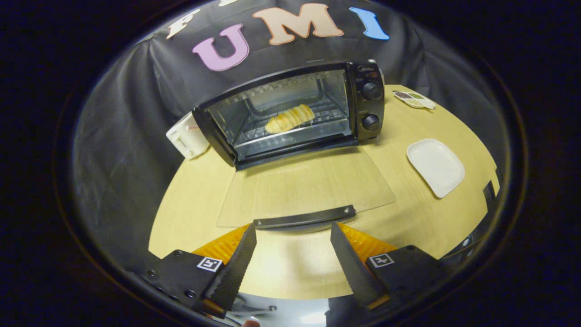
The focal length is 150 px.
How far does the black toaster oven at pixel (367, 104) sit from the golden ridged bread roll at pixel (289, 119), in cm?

15.1

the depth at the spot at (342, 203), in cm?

22.3

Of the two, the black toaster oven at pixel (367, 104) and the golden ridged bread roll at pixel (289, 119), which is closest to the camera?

black toaster oven

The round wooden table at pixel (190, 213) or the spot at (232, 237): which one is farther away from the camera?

round wooden table at pixel (190, 213)

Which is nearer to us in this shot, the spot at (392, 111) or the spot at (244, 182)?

spot at (244, 182)

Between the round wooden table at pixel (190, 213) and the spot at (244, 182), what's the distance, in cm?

18.2

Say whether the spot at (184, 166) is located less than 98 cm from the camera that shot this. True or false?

true

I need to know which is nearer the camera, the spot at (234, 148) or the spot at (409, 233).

spot at (409, 233)

